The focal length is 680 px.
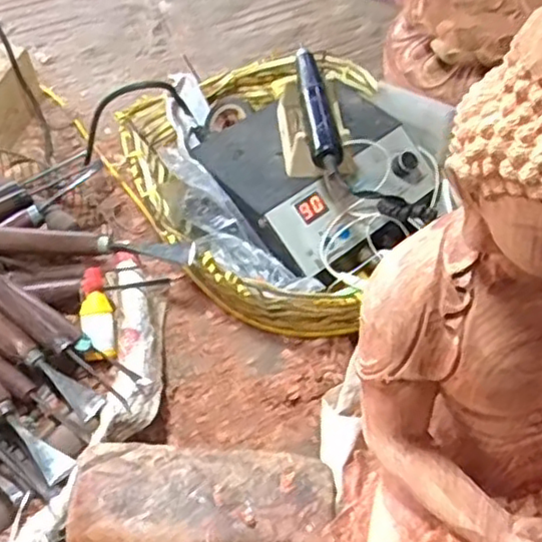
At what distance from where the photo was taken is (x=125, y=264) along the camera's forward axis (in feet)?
1.848

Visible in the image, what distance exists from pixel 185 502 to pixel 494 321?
0.239 meters

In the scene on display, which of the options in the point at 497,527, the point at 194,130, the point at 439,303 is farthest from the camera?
the point at 194,130

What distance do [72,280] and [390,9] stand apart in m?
0.529

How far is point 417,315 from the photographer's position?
274 mm

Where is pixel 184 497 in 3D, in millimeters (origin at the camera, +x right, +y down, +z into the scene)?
(-53, 140, 419)

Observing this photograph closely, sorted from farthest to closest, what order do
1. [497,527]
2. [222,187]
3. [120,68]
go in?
[120,68] > [222,187] > [497,527]

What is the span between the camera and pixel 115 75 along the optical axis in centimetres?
81.4

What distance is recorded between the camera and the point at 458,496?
0.997ft

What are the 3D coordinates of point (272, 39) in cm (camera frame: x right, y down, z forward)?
(0.1, -28.7, 83.6)

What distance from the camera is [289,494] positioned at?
0.423 meters

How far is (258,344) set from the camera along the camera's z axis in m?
0.586

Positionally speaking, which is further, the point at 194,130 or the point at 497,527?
the point at 194,130

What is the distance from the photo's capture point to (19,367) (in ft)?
1.683

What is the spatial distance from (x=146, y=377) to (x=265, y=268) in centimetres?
13.9

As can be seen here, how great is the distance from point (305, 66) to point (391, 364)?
0.403 meters

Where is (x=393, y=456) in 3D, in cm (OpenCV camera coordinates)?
(5.7, 8.6, 31.7)

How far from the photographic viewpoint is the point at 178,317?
0.610 m

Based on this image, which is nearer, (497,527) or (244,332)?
(497,527)

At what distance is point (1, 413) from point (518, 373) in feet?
1.201

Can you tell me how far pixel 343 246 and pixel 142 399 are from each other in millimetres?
213

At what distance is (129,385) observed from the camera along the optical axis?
49.6cm

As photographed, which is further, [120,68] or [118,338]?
[120,68]
